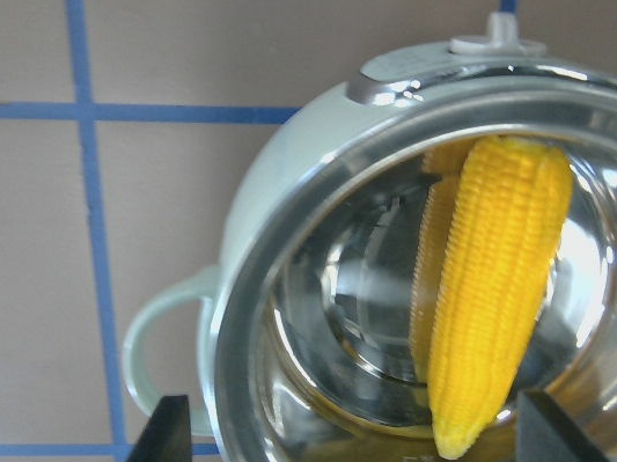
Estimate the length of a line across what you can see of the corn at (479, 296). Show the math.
True size: about 4.7 cm
Edge pixels: (440, 287), (537, 311)
Apparent size = sqrt((537 - 440)^2 + (311 - 287)^2) = 100 px
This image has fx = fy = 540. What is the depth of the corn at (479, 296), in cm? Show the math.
Depth = focal length * true size / apparent size = 540 * 4.7 / 100 = 25.4 cm
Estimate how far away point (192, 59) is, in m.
0.30
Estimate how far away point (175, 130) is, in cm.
31.6
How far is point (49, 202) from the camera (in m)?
0.33
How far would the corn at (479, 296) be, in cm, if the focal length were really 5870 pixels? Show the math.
Depth = focal length * true size / apparent size = 5870 * 4.7 / 100 = 275.9 cm
